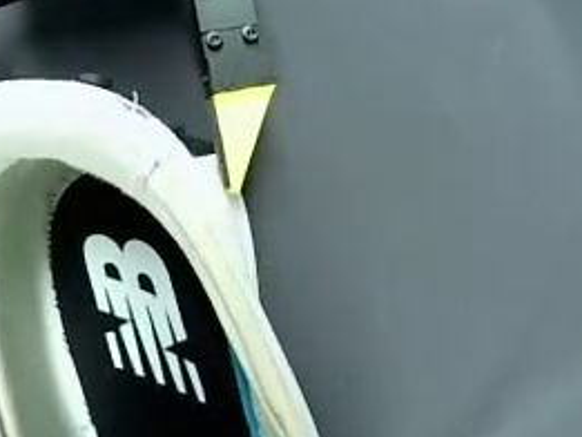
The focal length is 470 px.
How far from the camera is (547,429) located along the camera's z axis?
0.638ft

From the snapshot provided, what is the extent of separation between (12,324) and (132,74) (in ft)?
0.390

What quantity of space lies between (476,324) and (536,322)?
35mm

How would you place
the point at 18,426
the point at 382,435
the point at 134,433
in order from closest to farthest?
the point at 18,426 → the point at 134,433 → the point at 382,435

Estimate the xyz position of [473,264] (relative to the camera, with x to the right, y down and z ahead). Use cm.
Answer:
(8.1, 1.7, 19.5)

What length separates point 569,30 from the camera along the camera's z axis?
215 millimetres

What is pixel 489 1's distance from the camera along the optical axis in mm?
209

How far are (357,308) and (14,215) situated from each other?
133mm

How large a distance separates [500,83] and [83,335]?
21.0cm

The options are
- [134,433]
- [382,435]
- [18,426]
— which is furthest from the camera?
[382,435]

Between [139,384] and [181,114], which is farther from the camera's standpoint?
[181,114]

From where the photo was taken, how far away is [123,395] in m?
0.137

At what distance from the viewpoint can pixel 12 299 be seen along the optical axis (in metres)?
0.109

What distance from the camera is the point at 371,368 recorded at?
186mm

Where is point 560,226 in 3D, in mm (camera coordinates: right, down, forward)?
(132, -2, 203)

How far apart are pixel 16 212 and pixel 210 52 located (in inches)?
3.11

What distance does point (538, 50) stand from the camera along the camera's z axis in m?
0.210

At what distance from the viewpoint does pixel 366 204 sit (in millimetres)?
191

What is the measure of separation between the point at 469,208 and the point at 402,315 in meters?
0.056

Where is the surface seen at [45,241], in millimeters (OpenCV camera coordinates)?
(-79, 5, 138)

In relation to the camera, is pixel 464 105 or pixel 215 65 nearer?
pixel 215 65

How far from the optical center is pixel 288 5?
19.5 centimetres
